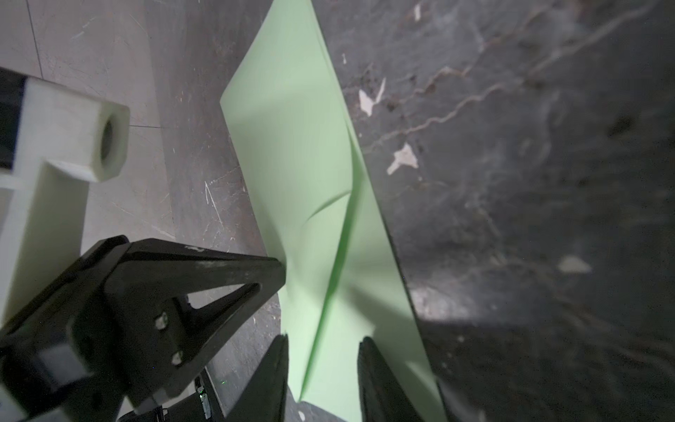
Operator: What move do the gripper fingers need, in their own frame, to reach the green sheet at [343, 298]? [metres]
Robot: 0.01 to the right; 0.01 up; 0.02 forward
